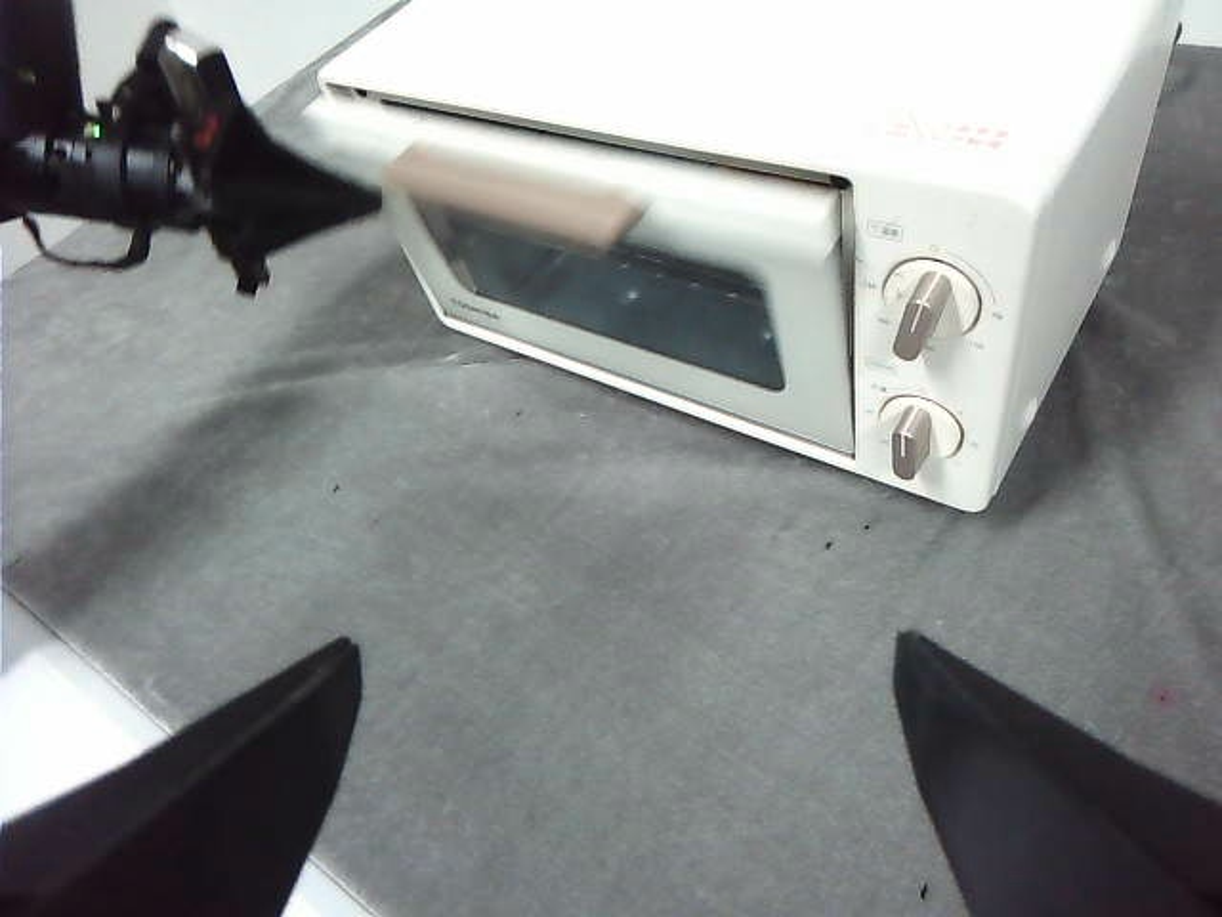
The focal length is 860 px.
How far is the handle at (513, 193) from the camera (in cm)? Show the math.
Real size ~ 2.6 cm
Edges: (506, 224), (520, 167)
Size in the image = sqrt((520 - 506)**2 + (224 - 167)**2) = 59 px
Depth = focal length * real size / size in the image = 860 * 2.6 / 59 = 37.9 cm
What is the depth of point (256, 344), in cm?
65.3
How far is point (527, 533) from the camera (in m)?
0.493
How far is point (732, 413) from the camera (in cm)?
48.3
